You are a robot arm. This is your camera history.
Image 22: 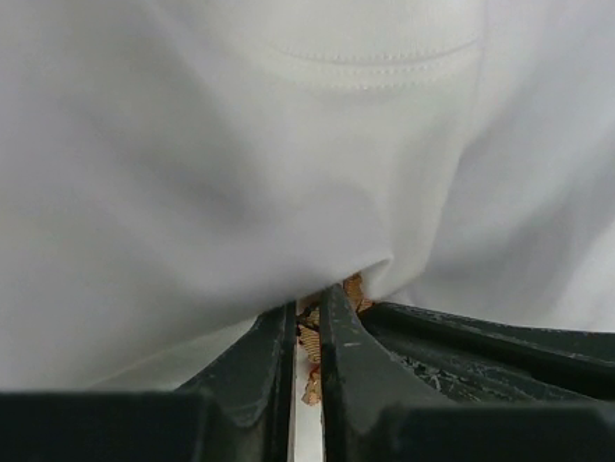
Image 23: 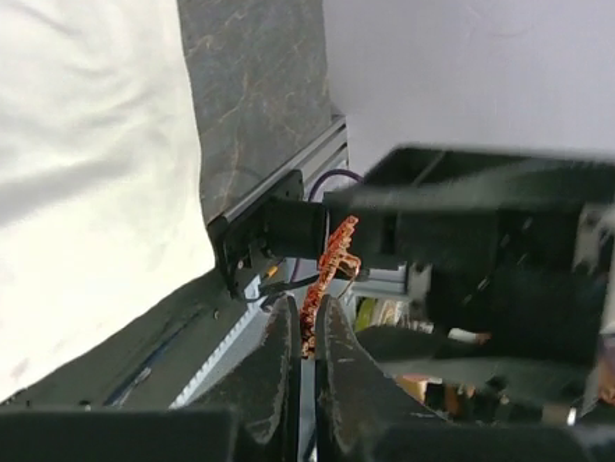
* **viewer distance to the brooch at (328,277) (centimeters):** 14.6
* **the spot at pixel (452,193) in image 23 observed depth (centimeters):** 22.1
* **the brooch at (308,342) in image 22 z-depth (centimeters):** 15.3
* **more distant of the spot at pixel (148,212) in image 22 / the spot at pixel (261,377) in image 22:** spot at pixel (148,212) in image 22
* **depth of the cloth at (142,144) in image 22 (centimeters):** 10.6
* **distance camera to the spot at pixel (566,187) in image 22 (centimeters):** 21.0
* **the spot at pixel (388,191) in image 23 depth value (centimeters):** 21.7
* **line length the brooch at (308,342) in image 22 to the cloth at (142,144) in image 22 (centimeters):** 7.5
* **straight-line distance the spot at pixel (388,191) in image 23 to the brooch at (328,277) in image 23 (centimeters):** 8.0
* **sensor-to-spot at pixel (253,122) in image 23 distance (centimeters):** 56.7
